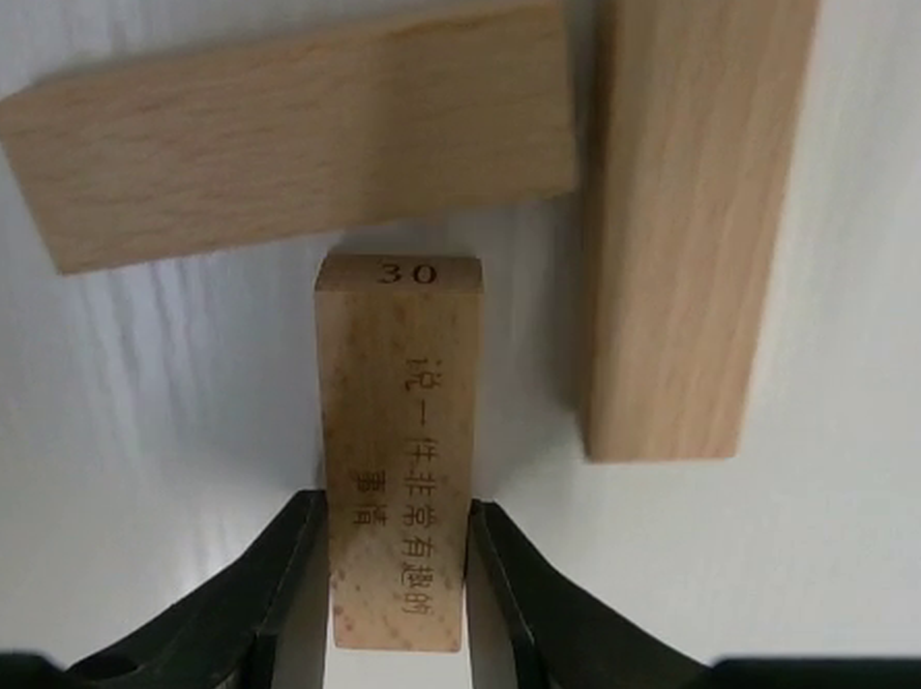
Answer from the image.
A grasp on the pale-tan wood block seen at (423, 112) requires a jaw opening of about 1 inch.
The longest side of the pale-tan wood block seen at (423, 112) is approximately 3 inches.
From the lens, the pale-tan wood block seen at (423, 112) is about 4 inches away.
